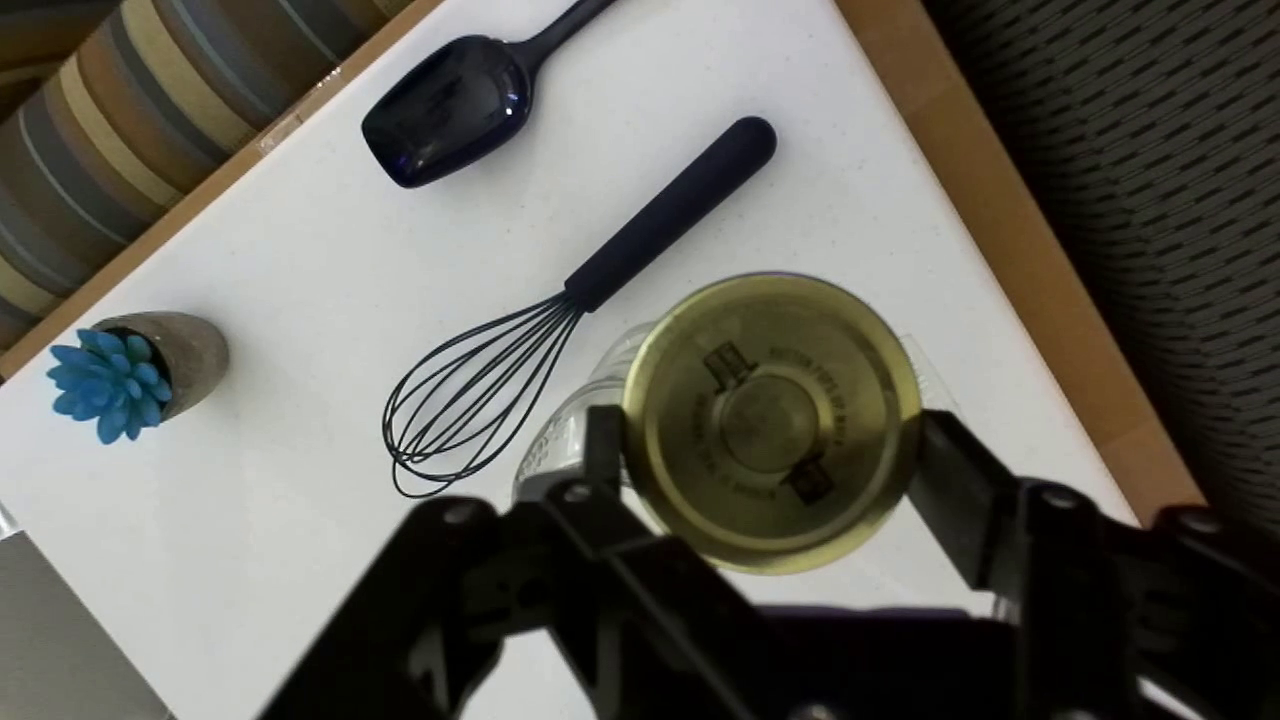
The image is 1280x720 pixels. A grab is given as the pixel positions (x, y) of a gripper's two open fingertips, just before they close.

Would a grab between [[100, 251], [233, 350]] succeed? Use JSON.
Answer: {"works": false, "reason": "misses"}

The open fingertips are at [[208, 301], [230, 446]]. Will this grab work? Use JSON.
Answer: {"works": false, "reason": "misses"}

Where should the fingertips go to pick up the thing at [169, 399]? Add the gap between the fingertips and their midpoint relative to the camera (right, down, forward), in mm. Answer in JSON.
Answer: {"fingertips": [[105, 298], [174, 444]], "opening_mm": 85, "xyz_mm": [-271, 5, 399]}

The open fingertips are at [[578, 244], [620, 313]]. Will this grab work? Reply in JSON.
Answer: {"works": true}

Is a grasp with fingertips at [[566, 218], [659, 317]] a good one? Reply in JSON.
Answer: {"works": false, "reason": "blocked"}

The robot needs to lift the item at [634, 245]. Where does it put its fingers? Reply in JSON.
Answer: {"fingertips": [[580, 238], [630, 308]]}

